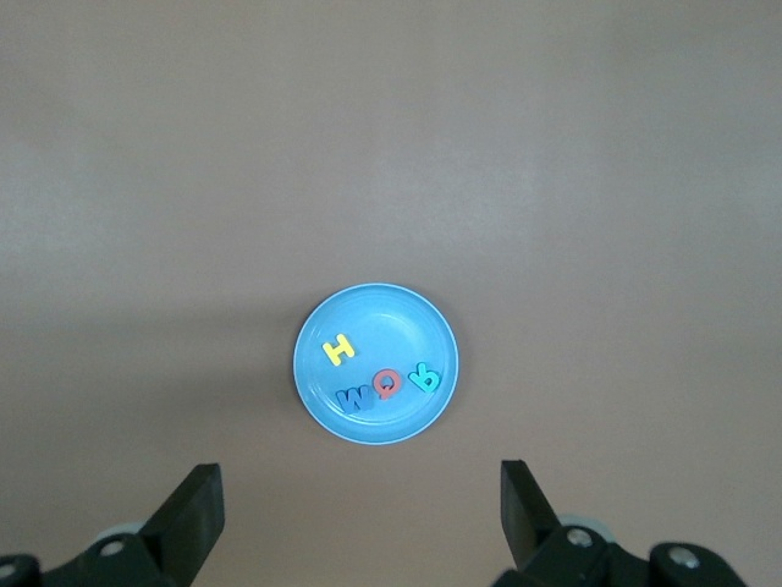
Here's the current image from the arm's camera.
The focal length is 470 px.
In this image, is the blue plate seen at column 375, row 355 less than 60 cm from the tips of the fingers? yes
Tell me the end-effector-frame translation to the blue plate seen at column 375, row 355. 0.8 cm to the left; 6.2 cm down; 41.5 cm forward
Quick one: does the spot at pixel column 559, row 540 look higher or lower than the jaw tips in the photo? lower
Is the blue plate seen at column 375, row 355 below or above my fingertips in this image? above
